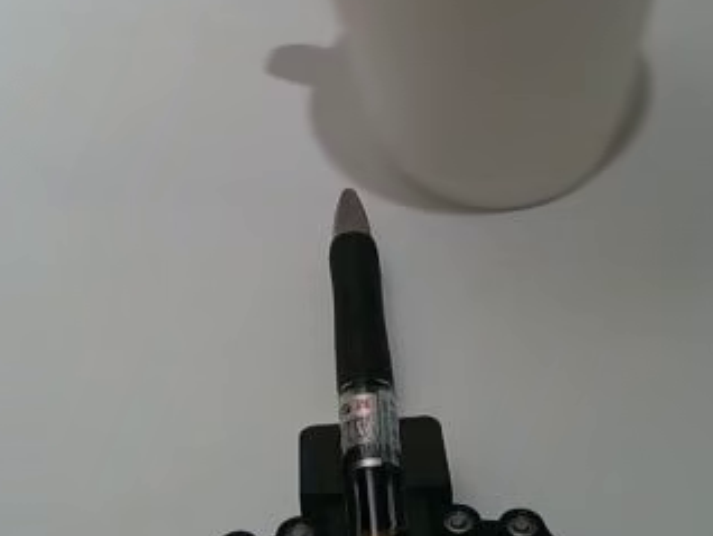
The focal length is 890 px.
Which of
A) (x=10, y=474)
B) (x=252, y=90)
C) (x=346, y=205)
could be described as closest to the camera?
(x=10, y=474)

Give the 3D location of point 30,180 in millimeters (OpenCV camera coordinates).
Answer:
(-95, -26, 255)

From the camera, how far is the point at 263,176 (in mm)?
241

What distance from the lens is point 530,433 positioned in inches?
7.12

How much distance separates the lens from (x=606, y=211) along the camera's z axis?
0.690ft

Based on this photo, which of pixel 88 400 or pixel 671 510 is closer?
pixel 671 510

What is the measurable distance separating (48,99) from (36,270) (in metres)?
0.073

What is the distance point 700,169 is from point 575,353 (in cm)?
6.0

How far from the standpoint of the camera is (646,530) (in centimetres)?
16.9

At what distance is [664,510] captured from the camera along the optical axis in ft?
0.558

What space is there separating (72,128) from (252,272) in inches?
3.48

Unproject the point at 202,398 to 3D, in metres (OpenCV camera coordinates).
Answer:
(-0.034, 0.028, 0.199)

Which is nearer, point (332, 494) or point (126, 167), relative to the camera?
point (332, 494)

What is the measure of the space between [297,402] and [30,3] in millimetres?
199

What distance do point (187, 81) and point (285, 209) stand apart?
6.7 centimetres

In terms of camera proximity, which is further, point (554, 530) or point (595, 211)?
point (595, 211)

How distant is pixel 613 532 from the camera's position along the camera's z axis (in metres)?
0.169

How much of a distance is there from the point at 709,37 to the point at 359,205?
110 millimetres

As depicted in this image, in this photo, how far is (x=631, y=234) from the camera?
20.5 cm

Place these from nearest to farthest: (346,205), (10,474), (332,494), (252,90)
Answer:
(332,494), (10,474), (346,205), (252,90)

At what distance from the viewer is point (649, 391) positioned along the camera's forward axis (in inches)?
7.15

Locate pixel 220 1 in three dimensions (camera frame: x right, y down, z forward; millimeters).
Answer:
(-47, -91, 293)

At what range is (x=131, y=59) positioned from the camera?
0.927 ft
